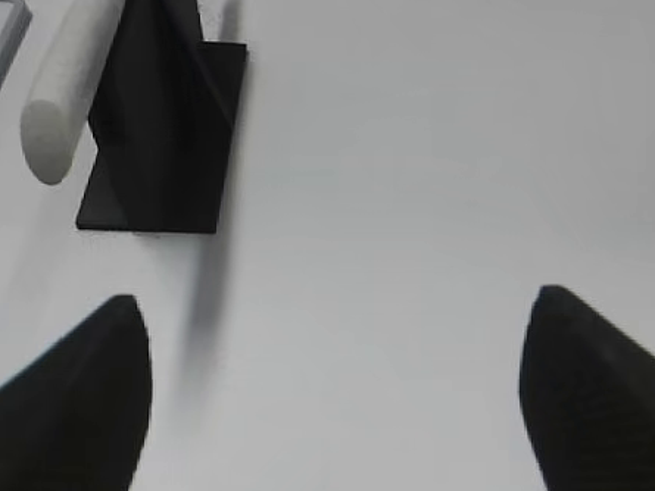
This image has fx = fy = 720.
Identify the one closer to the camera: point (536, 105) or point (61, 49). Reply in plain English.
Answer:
Point (61, 49) is closer.
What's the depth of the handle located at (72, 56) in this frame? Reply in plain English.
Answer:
Around 283mm.
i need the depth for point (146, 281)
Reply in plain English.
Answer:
About 396mm.
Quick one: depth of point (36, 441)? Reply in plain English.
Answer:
Depth: 81mm.
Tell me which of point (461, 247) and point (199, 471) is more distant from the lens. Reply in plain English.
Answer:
Point (461, 247), I'd say.
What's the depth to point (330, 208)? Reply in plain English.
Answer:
Somewhere near 424mm.
